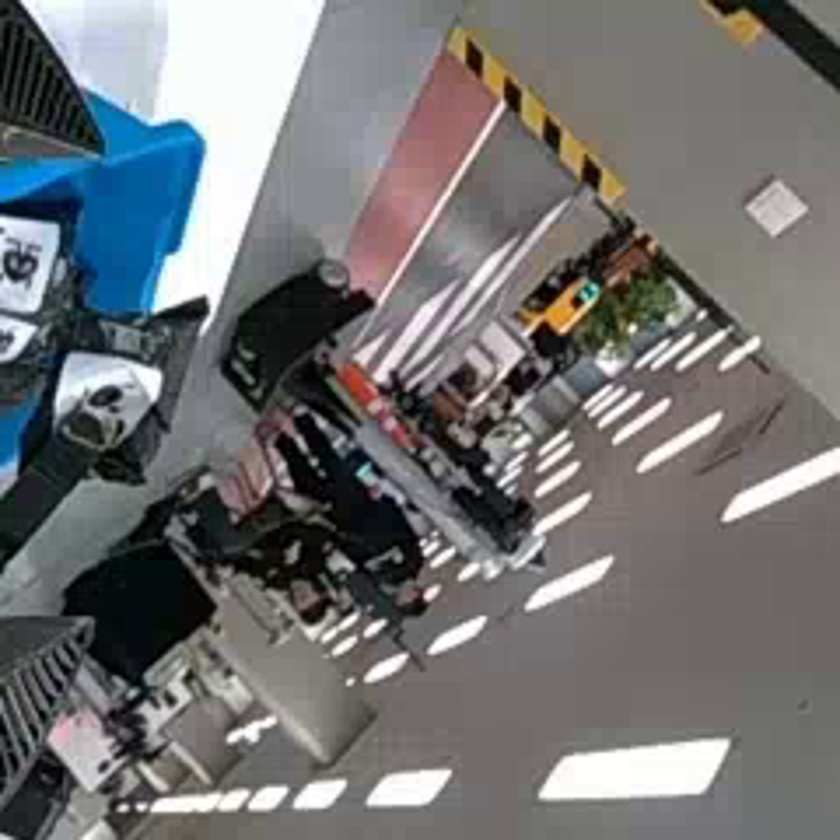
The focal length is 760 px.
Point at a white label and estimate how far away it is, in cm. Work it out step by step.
Pixel: (12, 243)
Endpoints: (2, 310), (16, 217)
Size in pixels = √((16 - 2)² + (310 - 217)²) = 94 px
Real size ≈ 5.5 cm
Distance from the camera = focal length · real size / size in pixels = 760 · 5.5 / 94 = 44.5 cm
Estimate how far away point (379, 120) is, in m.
2.733
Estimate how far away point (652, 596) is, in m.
4.750
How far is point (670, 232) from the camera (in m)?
2.426
